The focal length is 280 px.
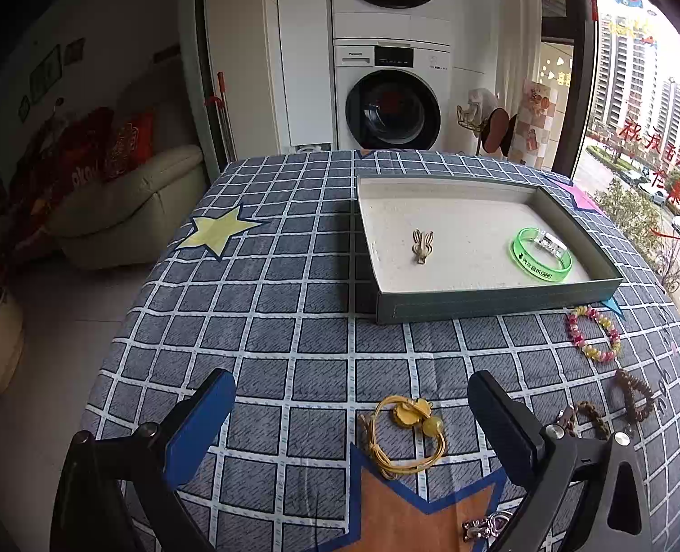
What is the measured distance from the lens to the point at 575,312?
196 mm

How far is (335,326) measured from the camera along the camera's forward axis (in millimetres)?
217

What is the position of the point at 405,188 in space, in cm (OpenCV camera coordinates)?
(8.6, -11.8, 35.3)

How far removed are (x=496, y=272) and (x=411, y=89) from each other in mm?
1206

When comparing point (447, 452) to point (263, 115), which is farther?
point (263, 115)

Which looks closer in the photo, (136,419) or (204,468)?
(204,468)

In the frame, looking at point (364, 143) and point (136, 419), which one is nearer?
point (136, 419)

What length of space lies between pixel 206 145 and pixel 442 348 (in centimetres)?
134.7

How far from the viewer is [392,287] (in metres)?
0.241

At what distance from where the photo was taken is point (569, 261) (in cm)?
23.5

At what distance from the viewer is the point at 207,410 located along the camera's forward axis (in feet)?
0.264

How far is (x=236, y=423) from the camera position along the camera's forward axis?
16.0 cm

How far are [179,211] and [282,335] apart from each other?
3.620ft

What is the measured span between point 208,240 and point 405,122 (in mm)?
1221

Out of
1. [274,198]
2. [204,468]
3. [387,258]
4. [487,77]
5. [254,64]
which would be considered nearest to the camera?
[204,468]

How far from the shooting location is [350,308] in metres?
0.230

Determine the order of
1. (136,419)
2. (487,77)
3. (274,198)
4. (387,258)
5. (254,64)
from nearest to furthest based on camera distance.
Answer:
(136,419) → (387,258) → (274,198) → (254,64) → (487,77)

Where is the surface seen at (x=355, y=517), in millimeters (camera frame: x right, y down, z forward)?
(7, 137, 113)

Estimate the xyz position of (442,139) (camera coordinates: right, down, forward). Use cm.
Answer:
(55.4, -76.3, 133.1)

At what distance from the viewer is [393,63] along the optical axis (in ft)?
3.515

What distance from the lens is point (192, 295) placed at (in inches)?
9.93

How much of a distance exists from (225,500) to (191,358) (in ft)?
0.387

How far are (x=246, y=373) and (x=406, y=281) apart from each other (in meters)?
0.156
